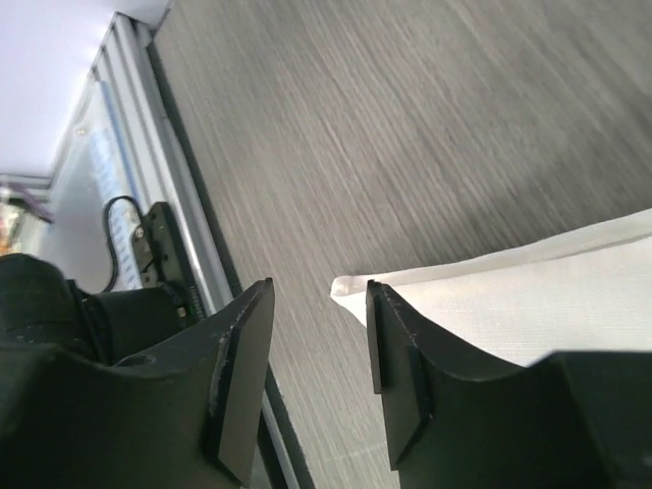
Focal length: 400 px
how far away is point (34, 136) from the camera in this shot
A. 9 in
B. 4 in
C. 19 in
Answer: C. 19 in
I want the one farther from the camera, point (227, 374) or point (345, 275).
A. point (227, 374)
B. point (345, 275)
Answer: B. point (345, 275)
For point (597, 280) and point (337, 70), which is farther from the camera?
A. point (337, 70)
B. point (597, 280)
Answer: A. point (337, 70)
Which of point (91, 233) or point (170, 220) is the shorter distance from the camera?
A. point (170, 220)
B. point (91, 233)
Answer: A. point (170, 220)
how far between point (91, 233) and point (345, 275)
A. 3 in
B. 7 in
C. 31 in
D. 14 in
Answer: D. 14 in
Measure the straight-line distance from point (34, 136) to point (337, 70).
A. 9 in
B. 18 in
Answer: B. 18 in
